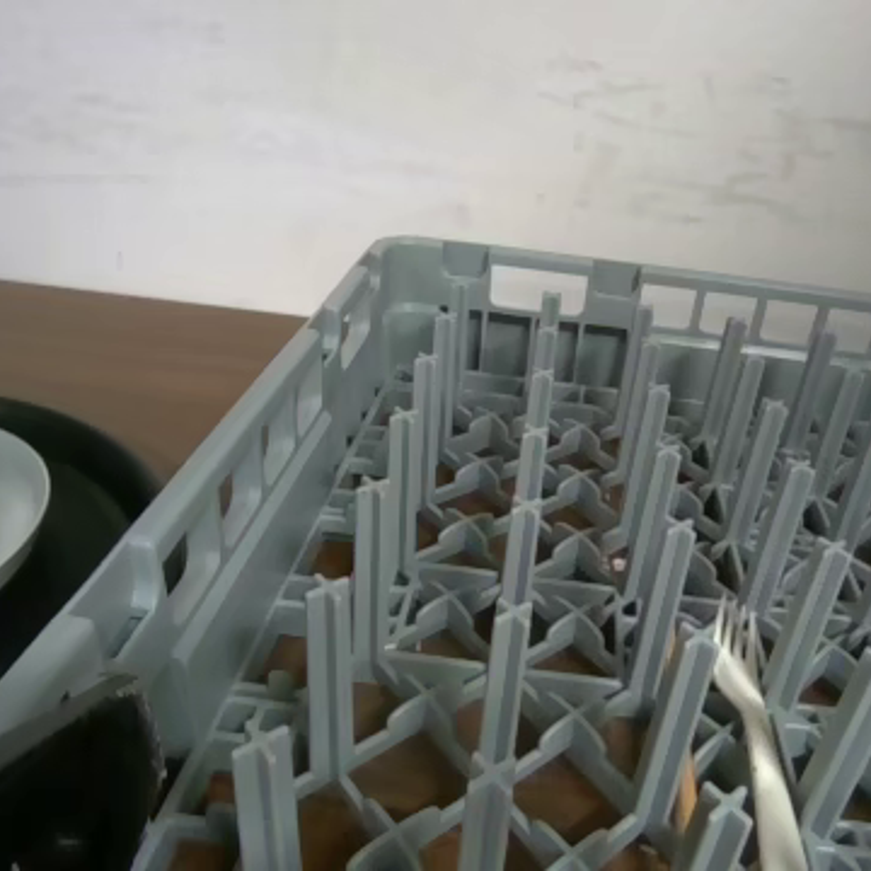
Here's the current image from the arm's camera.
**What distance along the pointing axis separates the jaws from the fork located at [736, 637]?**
19.4 cm

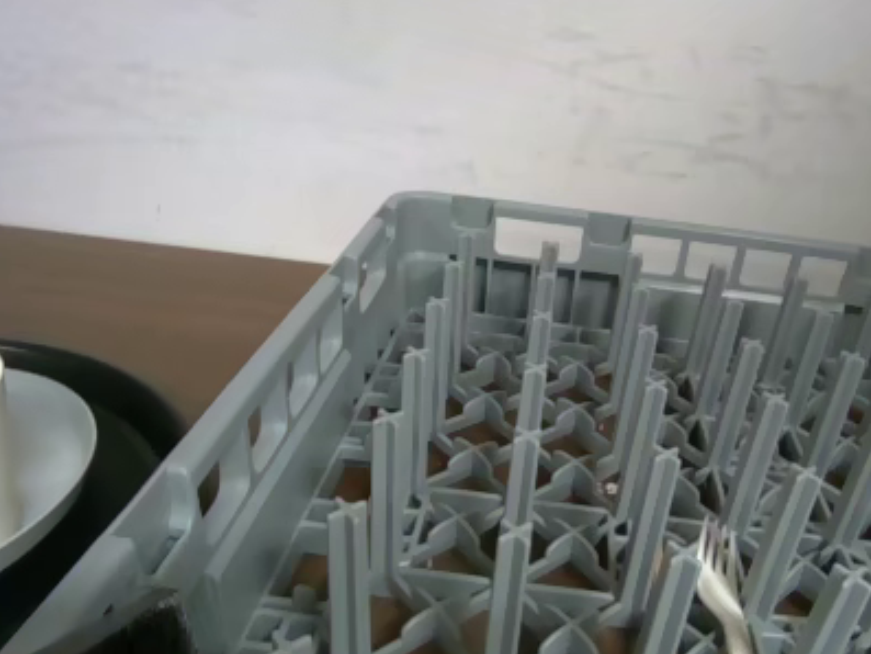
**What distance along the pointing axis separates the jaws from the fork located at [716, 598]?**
15.7 cm

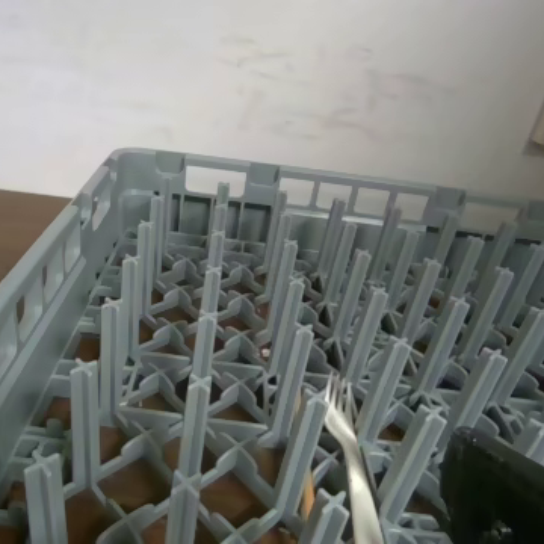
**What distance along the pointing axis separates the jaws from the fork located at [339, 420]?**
16.6 cm

